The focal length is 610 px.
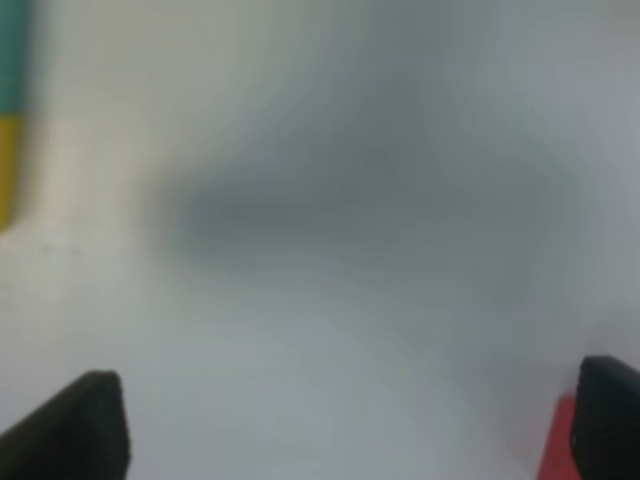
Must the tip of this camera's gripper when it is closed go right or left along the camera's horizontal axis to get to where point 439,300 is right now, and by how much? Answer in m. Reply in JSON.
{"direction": "right", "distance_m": 0.042}

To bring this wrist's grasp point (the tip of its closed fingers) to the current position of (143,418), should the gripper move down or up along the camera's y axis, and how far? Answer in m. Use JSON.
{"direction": "down", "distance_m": 0.035}

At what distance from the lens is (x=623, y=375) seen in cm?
10.6

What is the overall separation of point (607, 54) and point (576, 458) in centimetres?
15.6

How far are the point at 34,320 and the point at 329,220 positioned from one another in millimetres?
107

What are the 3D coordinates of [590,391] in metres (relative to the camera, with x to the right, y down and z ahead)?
(0.048, 0.027, 0.111)

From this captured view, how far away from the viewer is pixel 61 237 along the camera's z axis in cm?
20.7

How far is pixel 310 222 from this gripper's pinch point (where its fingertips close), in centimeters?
10.3

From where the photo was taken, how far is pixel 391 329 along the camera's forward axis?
229mm

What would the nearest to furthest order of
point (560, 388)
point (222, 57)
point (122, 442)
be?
point (122, 442)
point (222, 57)
point (560, 388)

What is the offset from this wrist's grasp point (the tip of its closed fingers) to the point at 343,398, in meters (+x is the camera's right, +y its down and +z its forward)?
(0.006, 0.030, 0.112)

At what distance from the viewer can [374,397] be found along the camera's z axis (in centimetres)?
23.4

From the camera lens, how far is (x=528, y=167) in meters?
0.223

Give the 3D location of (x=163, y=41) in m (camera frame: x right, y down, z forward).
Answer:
(-0.051, -0.064, 0.198)

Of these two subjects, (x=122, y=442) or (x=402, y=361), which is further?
(x=402, y=361)

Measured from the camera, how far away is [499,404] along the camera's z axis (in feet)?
0.793

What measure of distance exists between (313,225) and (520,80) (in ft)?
0.292

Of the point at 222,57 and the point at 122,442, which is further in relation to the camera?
the point at 222,57

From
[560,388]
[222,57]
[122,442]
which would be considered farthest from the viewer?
[560,388]

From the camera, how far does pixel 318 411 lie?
0.232 metres

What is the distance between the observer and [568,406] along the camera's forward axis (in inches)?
9.67

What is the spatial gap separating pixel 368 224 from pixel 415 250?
20mm

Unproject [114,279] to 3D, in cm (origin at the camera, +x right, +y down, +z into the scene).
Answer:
(-7.2, 1.3, 21.2)

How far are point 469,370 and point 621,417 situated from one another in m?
0.138

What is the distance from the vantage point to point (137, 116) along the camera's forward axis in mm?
202

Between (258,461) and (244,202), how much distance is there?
0.099 m
